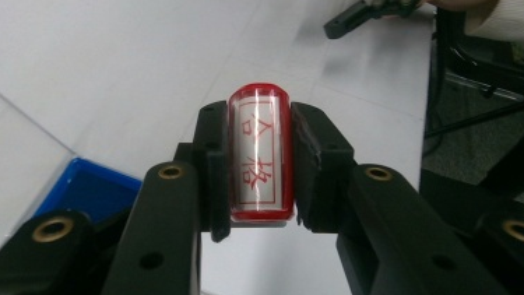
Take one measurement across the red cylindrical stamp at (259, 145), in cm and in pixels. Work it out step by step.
Physical size: about 4.7 cm
Edges: (259, 84), (261, 221)
Size in the image = sqrt((261 - 259)^2 + (221 - 84)^2) = 137 px
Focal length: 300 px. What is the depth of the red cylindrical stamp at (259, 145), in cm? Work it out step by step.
Depth = focal length * physical size / size in the image = 300 * 4.7 / 137 = 10.3 cm
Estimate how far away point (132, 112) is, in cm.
27.4
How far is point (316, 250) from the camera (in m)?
0.22
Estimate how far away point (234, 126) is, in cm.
10.7
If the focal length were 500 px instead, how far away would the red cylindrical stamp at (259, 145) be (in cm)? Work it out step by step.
Depth = focal length * physical size / size in the image = 500 * 4.7 / 137 = 17.2 cm
